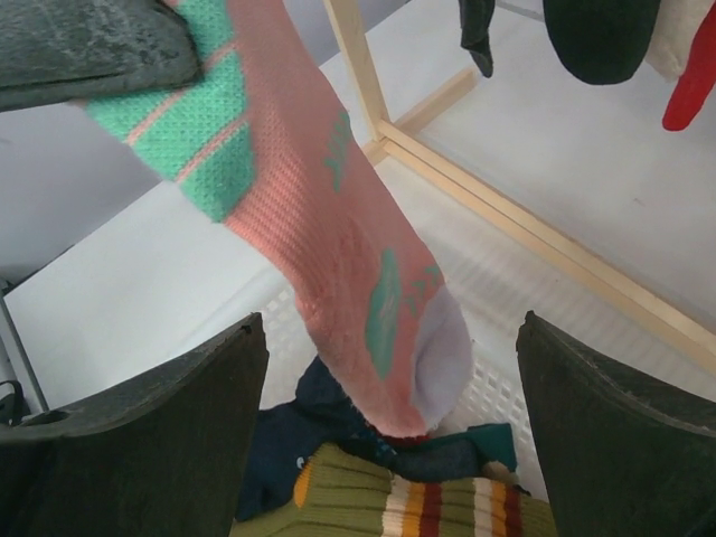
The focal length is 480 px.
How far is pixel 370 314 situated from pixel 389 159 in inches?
15.76

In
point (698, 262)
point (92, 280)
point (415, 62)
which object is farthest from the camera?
point (415, 62)

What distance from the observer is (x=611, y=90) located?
0.506 m

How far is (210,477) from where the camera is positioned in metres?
0.104

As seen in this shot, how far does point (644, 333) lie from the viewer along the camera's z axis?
359mm

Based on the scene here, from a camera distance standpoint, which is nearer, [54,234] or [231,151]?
[231,151]

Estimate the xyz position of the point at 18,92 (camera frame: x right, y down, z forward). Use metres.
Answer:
(-0.070, -0.036, 0.105)

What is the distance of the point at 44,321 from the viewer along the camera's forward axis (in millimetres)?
544

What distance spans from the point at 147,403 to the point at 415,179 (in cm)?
45.3

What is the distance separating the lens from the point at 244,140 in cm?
11.9

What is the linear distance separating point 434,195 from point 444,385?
0.329 meters

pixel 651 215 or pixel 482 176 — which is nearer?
pixel 651 215

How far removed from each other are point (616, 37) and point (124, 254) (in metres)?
0.525

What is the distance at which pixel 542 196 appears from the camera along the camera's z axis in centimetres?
45.7

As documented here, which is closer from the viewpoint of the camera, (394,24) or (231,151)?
(231,151)

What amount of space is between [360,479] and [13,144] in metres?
0.543

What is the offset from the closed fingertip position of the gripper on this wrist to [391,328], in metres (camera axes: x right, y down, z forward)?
(0.001, 0.004, 0.021)

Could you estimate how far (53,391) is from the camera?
0.489 meters

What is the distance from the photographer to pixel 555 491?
111 millimetres

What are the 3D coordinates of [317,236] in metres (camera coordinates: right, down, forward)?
(-0.011, -0.009, 0.136)

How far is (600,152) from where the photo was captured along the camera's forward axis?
46.5 centimetres

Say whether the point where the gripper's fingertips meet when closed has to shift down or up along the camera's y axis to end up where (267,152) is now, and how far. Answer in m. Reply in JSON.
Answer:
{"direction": "up", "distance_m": 0.046}

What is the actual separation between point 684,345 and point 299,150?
0.343 m

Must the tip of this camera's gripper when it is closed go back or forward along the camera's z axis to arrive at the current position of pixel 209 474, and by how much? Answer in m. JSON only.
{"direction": "back", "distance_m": 0.045}

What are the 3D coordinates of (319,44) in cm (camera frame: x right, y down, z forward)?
(-5.3, -31.8, 68.7)

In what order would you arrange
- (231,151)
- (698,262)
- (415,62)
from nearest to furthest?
(231,151), (698,262), (415,62)

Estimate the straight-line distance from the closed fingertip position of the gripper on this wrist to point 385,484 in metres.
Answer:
0.156
